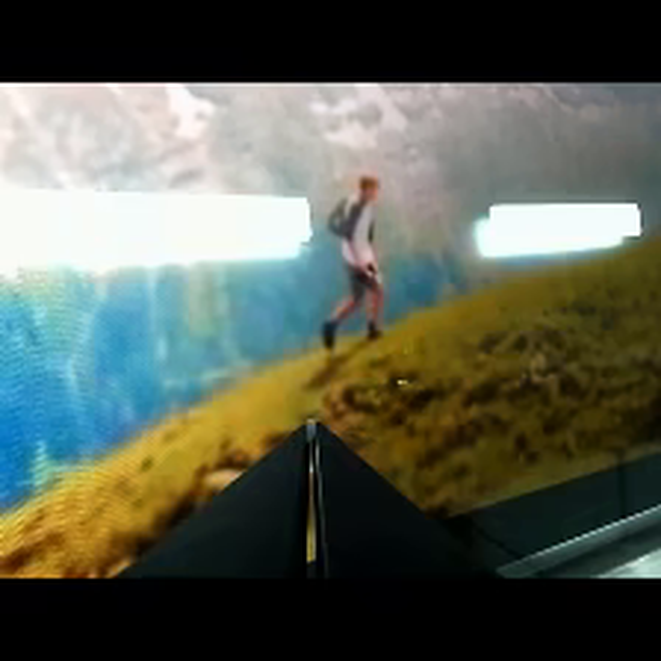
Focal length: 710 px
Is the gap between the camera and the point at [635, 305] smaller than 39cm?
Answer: No.
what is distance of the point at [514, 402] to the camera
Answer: 48.3cm, roughly.
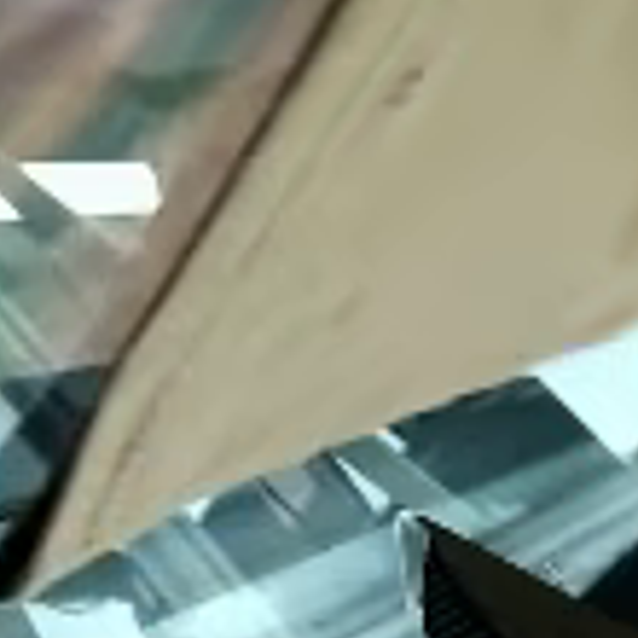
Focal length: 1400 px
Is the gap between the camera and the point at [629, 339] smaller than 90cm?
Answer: Yes.
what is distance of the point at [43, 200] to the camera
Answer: 24.3cm, roughly.
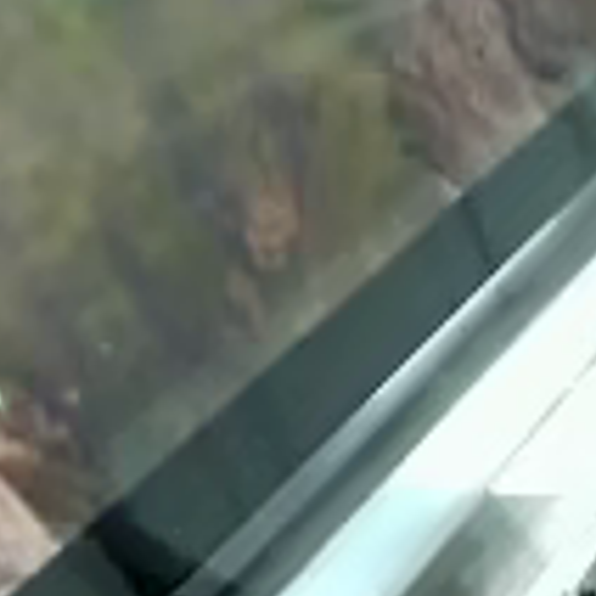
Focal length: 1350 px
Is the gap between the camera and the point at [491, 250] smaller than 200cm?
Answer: Yes.
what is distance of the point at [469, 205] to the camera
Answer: 66.4cm, roughly.
